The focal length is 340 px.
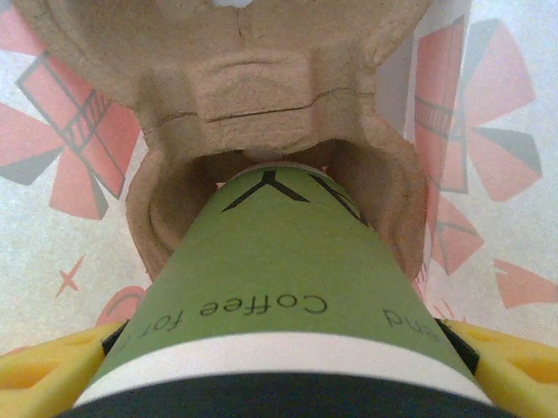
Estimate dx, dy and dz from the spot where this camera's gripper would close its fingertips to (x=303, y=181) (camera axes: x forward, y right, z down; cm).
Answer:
(1.2, 0.7, -4.4)

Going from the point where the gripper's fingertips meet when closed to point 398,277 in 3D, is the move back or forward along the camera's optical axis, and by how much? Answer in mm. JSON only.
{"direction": "back", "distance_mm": 17}

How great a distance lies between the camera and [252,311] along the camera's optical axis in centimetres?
5.6

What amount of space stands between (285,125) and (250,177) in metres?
0.02

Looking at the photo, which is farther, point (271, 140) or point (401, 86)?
point (401, 86)

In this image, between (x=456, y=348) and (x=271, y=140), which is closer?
(x=456, y=348)

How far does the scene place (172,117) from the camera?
10.3cm

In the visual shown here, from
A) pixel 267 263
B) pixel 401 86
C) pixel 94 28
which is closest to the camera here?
pixel 267 263

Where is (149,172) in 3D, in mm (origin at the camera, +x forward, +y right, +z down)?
(109, -40, -12)

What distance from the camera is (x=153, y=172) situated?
109 mm

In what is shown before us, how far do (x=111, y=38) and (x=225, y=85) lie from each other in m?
0.03

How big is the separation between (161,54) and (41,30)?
0.03 metres

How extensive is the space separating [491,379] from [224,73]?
0.09 m

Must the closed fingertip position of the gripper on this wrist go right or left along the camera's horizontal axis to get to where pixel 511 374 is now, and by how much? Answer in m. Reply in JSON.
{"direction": "right", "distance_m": 0.041}

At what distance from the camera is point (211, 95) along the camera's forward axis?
0.318ft

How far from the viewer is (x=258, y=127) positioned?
103 mm

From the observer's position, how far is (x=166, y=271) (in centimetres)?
7.9

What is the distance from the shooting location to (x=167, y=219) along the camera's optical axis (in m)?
0.12

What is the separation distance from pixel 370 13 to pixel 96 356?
4.23 inches

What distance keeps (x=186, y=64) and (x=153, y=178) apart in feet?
0.12

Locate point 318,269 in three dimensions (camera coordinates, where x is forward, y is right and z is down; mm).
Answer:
(66, 8, 11)

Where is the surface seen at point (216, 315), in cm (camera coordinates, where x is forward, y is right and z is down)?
(5.7, -1.0, 1.7)

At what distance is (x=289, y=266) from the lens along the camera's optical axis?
0.218 ft

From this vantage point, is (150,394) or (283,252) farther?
(283,252)

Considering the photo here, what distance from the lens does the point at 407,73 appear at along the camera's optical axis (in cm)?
13.5

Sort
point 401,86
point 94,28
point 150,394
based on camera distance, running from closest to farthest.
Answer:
point 150,394 < point 94,28 < point 401,86

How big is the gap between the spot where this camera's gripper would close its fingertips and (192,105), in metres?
0.07
